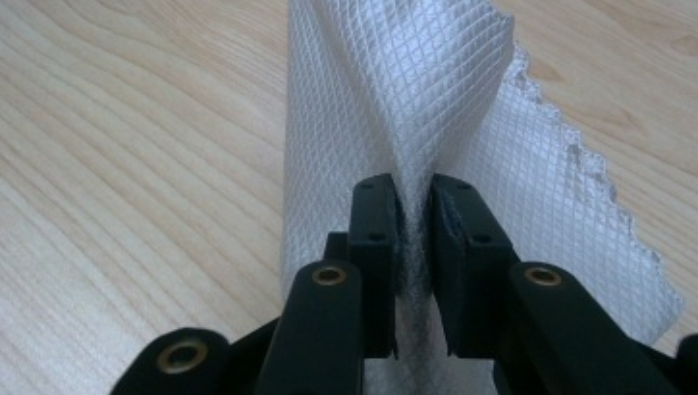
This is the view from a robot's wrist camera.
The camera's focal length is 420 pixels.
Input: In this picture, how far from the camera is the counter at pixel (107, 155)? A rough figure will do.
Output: 15 centimetres.
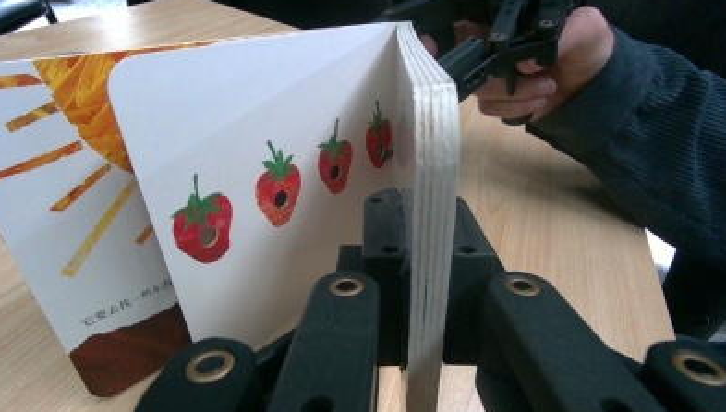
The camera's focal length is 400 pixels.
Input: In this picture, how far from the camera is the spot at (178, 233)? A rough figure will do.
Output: 13 centimetres.
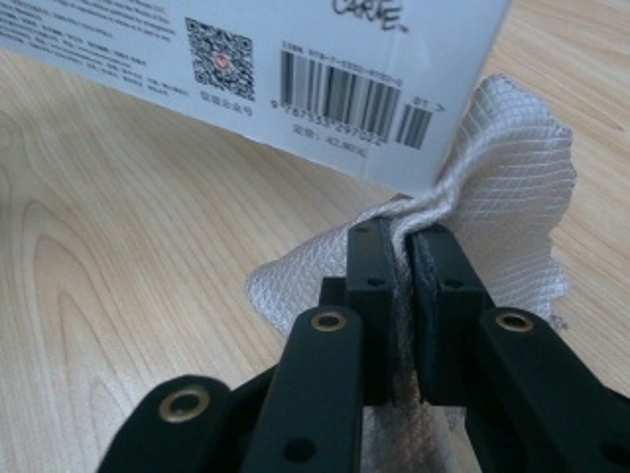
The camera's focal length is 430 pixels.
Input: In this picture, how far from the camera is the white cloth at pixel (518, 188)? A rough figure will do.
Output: 11 centimetres.
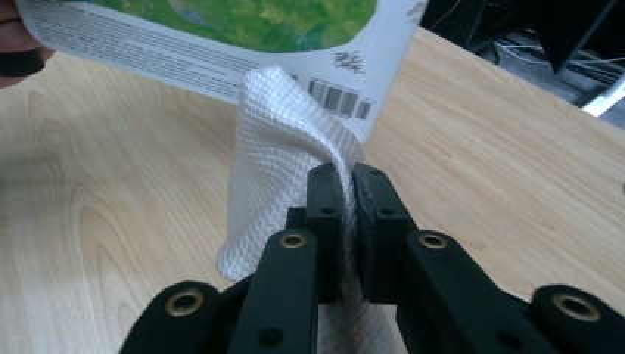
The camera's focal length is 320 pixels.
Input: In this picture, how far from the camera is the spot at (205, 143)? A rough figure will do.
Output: 29 centimetres.
